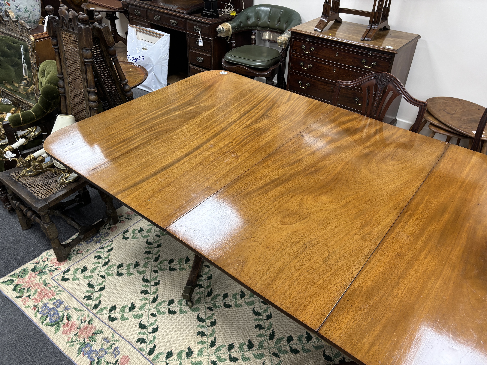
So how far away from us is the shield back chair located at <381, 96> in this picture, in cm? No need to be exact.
242
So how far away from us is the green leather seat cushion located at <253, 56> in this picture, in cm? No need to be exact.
365
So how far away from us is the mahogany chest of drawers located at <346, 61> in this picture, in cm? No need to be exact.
323
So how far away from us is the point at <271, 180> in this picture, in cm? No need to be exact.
197
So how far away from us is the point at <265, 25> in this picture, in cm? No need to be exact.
389
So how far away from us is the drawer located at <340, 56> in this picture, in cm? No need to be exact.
324
